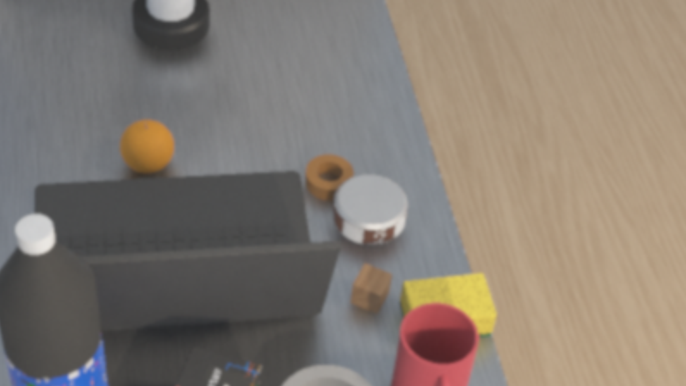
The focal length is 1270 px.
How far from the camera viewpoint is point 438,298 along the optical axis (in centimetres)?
137.8

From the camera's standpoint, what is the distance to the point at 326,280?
1298 mm

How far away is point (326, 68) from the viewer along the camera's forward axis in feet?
5.48

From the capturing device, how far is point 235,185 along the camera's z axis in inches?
59.21

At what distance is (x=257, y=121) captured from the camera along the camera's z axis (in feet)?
5.23

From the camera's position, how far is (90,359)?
45.44 inches

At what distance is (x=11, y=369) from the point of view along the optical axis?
1.16m
